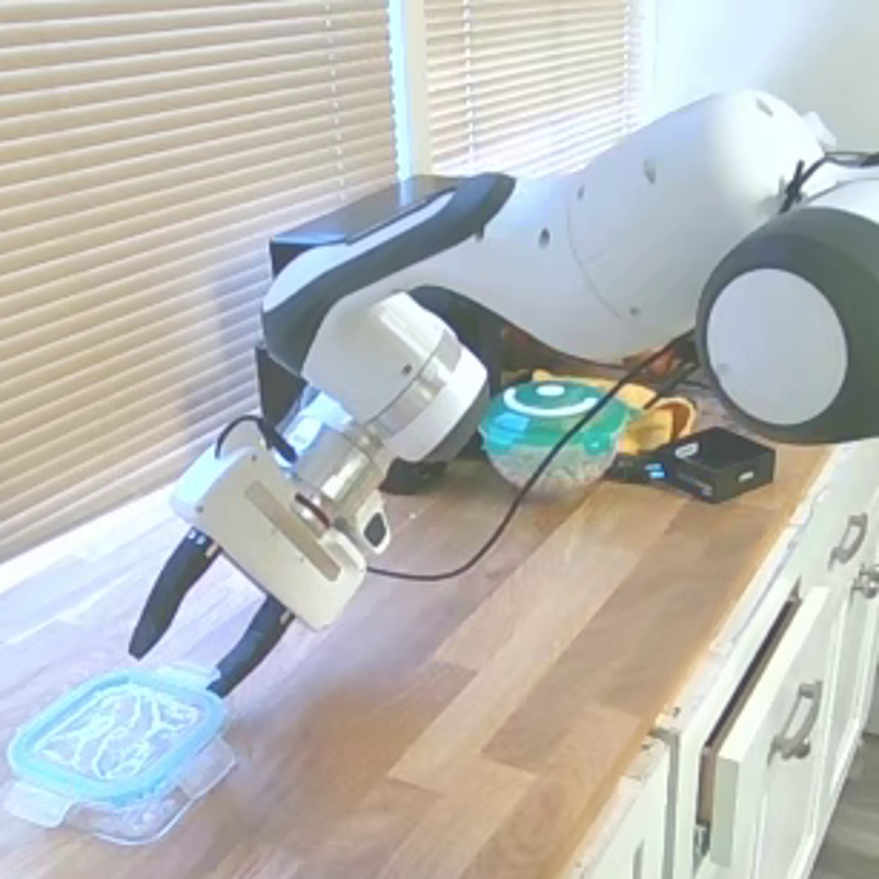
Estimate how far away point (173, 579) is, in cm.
83.3
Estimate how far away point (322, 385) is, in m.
0.803
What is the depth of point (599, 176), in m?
0.619
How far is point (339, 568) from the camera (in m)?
0.934
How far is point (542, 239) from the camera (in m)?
0.634
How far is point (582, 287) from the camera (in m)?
0.626
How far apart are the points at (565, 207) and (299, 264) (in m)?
0.229
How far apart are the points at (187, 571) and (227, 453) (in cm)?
9.1
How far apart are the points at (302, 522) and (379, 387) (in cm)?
14.9
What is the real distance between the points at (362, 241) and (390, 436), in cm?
14.5
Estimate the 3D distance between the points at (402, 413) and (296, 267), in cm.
12.5
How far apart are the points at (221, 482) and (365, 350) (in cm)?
14.2
